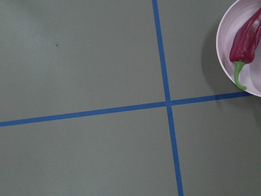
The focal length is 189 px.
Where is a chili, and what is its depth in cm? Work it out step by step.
Position in the image: (244, 38)
Endpoints: (235, 82), (253, 14)
Size in pixels = √((253 - 235)² + (82 - 14)²) = 70 px
Actual size ≈ 12.9 cm
Distance = focal length × actual size / size in pixels = 189 × 12.9 / 70 = 34.8 cm
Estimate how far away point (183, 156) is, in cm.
37.3
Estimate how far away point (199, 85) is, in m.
0.37
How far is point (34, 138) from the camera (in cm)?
40.9
